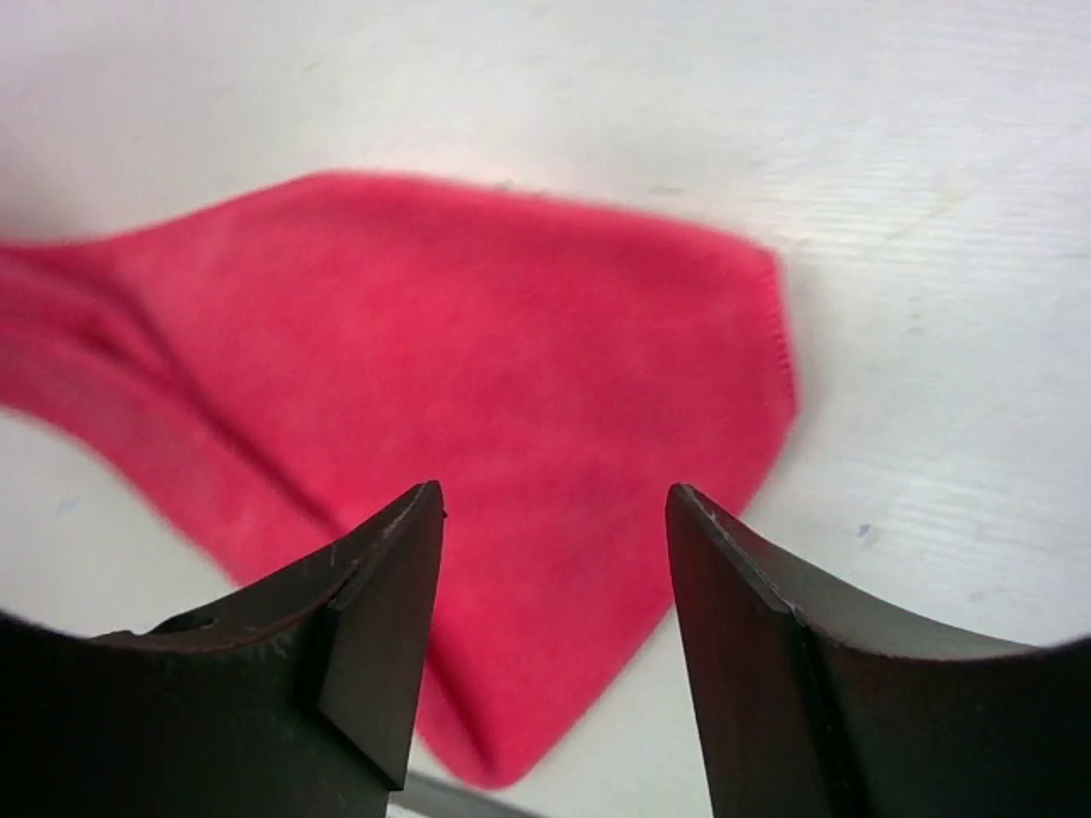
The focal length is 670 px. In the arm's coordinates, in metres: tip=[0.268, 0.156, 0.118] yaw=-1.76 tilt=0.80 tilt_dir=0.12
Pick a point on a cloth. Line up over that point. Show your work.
Cloth: at (297, 350)
Spot straight below the gripper: (640, 433)
Error right in the image: about -0.148 m
Error up in the image: about 0.030 m
Image right, in the arm's axes = (cos(yaw), sin(yaw)) = (cos(-1.76), sin(-1.76)) = (-0.188, -0.982)
Image up, in the arm's axes = (-sin(yaw), cos(yaw)) = (0.982, -0.188)
Move = error right * image right + error up * image up = -0.148 * (-0.188, -0.982) + 0.030 * (0.982, -0.188) = (0.057, 0.140) m
New position = tip + move = (0.268, 0.156) + (0.057, 0.140) = (0.325, 0.296) m
Length of the move = sqrt(0.057^2 + 0.140^2) = 0.151 m
Lined up before moving (within 0.02 m)? 0.151 >= 0.02, so no
